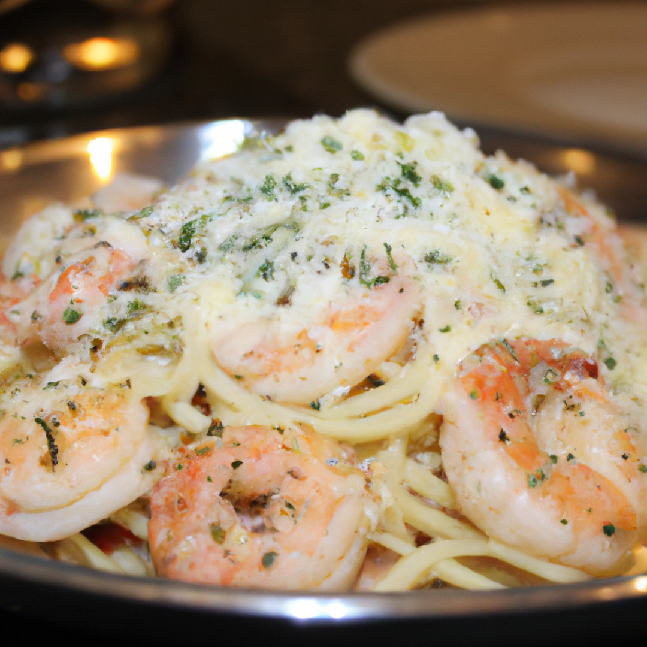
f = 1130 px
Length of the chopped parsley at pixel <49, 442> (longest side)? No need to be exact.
0.01 m
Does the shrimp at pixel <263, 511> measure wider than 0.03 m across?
yep
